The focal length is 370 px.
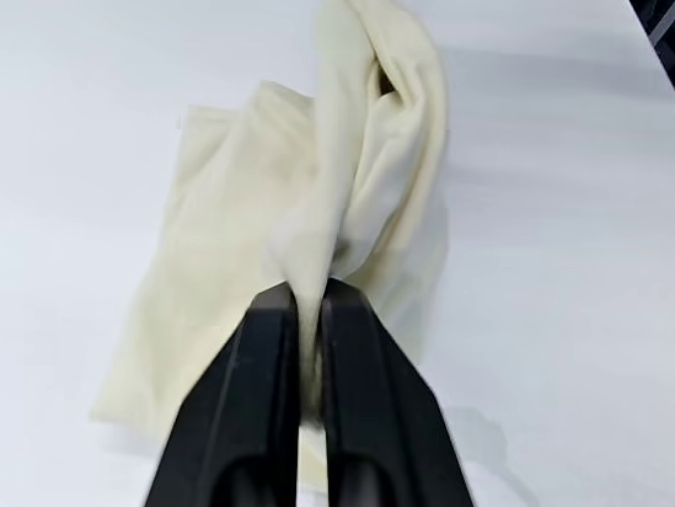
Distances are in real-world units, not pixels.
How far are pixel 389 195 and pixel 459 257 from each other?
0.430 ft

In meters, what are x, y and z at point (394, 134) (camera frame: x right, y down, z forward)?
(0.017, -0.035, 0.113)

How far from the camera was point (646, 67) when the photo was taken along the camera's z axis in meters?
0.34

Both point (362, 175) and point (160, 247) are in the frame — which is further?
point (160, 247)

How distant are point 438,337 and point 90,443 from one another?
178 mm

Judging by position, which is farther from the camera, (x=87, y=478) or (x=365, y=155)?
(x=87, y=478)

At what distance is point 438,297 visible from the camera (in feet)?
0.68

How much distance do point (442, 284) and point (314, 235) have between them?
14.4 centimetres

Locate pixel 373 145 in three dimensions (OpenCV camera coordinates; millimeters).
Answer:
(10, -30, 109)

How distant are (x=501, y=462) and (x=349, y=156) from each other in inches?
6.13

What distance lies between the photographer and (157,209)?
9.51 inches

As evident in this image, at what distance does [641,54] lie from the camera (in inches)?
13.69

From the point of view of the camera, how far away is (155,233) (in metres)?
0.23

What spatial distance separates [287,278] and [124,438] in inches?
5.75

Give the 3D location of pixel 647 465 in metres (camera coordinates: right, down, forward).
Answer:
(0.144, 0.098, 0.164)

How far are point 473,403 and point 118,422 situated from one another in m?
0.17

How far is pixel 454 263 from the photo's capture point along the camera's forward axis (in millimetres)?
221

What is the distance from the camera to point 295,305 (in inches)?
3.01

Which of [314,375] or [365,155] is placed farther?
[365,155]

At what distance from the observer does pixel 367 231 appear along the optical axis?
101 millimetres

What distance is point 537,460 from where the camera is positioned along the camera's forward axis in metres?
0.17

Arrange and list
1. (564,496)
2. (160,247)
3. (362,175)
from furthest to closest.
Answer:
(160,247) > (564,496) > (362,175)

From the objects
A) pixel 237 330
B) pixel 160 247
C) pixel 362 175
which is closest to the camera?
pixel 237 330
